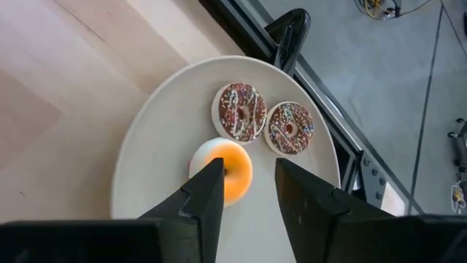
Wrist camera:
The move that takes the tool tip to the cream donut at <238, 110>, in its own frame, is 0.01 m left, 0.01 m up and 0.08 m forward.
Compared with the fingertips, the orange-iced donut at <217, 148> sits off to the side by 0.02 m left.
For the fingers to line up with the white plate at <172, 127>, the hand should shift 0.05 m left.
